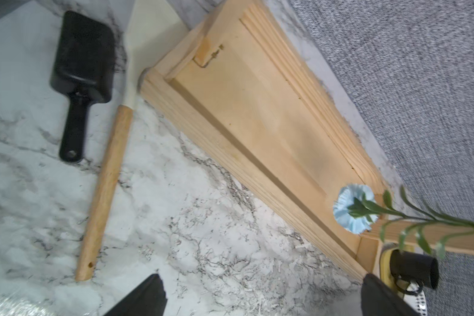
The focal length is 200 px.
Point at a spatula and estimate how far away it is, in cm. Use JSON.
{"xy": [156, 30], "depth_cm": 25.1}
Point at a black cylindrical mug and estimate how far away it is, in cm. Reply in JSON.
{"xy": [413, 267], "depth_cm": 54.0}
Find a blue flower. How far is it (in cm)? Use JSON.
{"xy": [355, 190], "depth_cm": 28.9}
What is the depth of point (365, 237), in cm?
50.0
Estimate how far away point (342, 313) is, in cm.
46.0
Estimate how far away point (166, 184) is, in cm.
26.5
